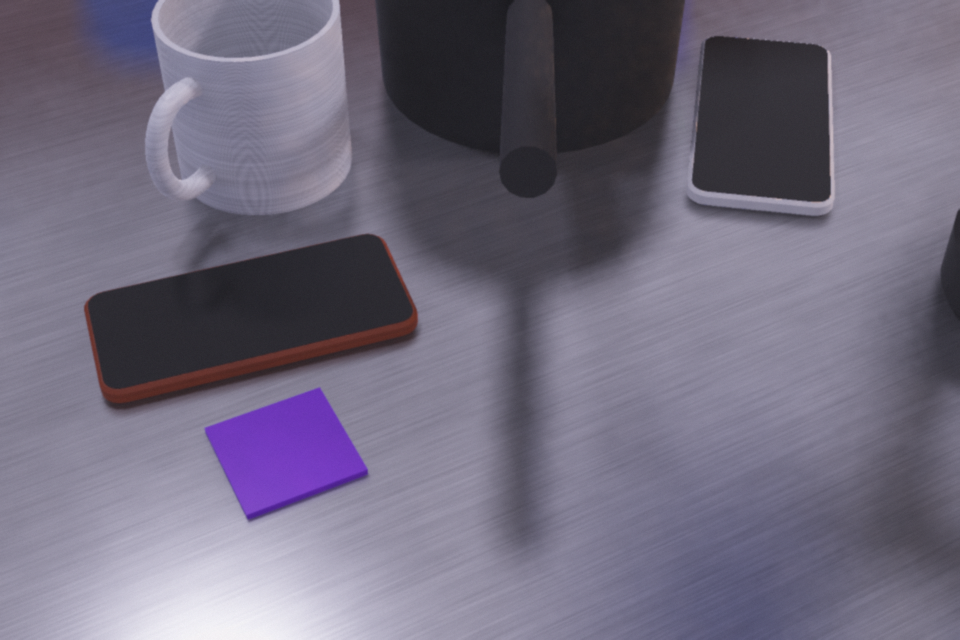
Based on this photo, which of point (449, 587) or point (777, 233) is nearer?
point (449, 587)

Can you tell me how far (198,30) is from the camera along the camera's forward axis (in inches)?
27.32

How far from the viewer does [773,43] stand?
781 millimetres

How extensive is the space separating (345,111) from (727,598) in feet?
1.030

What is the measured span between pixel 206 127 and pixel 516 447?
0.220m

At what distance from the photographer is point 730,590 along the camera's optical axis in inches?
20.40

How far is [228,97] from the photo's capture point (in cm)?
63.6

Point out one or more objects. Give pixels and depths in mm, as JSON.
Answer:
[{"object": "tile", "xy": [285, 452], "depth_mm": 565}, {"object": "mug", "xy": [250, 106], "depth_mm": 640}]

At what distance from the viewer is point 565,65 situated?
682 mm

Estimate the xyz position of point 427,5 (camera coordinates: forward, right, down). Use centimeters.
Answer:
(67.7, -2.6, -15.5)

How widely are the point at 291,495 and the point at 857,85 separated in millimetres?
410

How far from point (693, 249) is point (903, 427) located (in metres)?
0.138

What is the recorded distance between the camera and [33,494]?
554 mm

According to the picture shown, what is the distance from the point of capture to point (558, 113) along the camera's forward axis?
0.702 metres

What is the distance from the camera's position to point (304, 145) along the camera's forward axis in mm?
665

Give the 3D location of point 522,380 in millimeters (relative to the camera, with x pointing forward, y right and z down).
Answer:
(599, 18, 26)

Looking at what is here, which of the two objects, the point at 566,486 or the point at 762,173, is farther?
the point at 762,173

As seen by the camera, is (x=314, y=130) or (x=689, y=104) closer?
(x=314, y=130)
